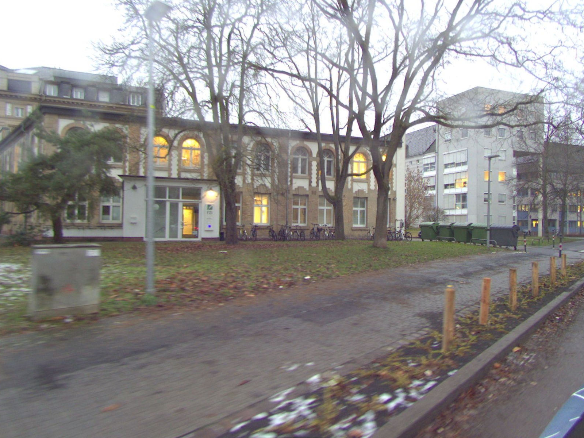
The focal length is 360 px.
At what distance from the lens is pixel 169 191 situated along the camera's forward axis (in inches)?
944

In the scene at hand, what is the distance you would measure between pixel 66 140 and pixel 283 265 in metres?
13.6

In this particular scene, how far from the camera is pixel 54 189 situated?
15.9 meters

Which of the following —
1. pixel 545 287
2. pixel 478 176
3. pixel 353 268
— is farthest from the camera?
pixel 478 176

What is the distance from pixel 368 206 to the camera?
28.6 m

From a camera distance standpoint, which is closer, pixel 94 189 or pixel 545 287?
pixel 545 287

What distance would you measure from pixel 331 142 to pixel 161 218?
43.9 ft

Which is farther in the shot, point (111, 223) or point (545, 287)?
point (111, 223)

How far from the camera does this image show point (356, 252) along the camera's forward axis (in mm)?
13308

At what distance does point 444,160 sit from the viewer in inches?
2203

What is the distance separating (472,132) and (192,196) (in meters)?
44.3

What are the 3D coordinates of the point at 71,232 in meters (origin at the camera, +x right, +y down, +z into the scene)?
(-12.56, 0.74, 20.72)

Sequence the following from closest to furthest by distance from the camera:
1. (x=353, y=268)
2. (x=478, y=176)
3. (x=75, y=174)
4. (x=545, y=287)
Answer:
(x=545, y=287), (x=353, y=268), (x=75, y=174), (x=478, y=176)

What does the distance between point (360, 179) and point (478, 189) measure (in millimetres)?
30203

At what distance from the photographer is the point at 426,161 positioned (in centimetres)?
5932

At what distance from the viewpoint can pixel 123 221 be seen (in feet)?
70.0

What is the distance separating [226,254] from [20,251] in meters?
7.90

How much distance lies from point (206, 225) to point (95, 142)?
815cm

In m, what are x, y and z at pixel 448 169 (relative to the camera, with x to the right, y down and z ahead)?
(24.04, -7.36, 55.35)

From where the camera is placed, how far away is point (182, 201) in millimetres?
22462

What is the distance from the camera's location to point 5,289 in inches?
252

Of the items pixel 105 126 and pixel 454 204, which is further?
pixel 454 204

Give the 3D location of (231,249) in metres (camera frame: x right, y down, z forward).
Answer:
(-2.47, 1.21, 14.98)
